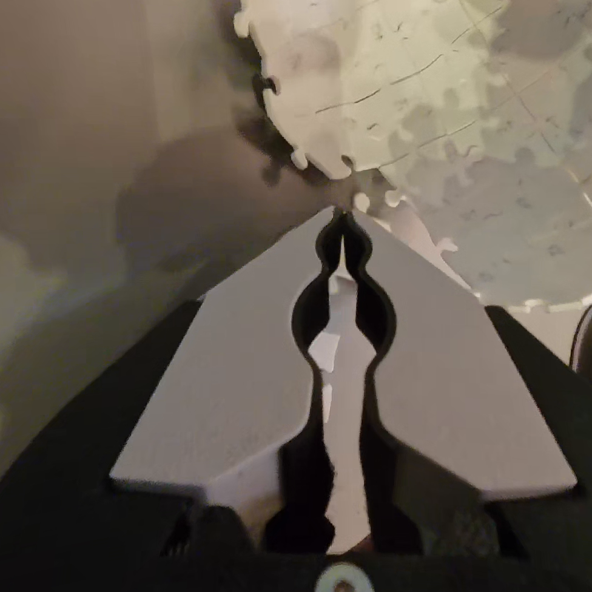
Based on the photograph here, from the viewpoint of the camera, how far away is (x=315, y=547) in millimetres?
147

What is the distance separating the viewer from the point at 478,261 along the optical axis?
13.7 cm

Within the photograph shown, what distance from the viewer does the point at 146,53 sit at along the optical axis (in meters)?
0.13

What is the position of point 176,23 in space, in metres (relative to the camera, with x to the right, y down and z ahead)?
(-0.032, -0.075, 0.132)

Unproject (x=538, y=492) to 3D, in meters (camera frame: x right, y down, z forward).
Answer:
(0.032, 0.025, 0.063)

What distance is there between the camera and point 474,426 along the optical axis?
0.234 ft

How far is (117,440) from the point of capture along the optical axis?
74 mm

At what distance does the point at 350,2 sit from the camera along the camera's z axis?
0.14 m

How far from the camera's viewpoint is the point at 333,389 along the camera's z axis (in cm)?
15.1

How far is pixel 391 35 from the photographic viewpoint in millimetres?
147

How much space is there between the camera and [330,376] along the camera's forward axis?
151mm
